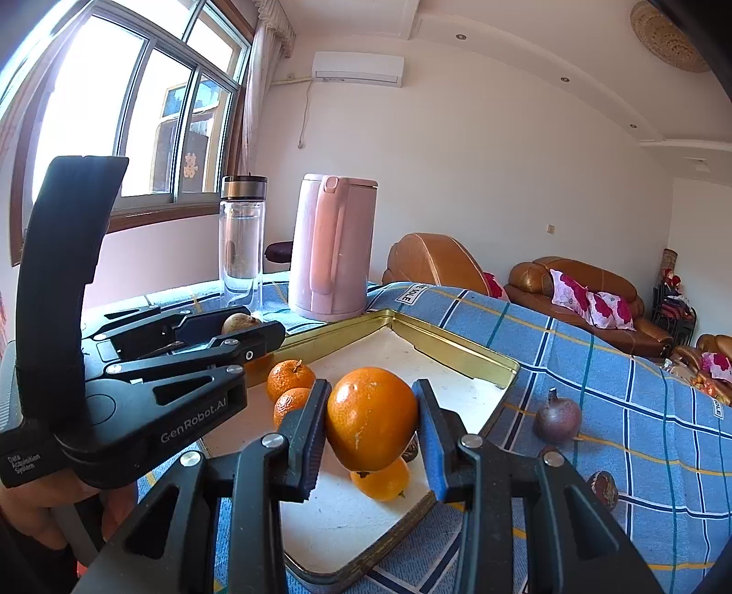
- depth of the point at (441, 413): 0.09 metres
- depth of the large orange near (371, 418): 0.09 metres
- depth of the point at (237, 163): 1.83 metres
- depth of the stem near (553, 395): 0.22 metres
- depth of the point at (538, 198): 2.25 metres
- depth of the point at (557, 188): 2.19 metres
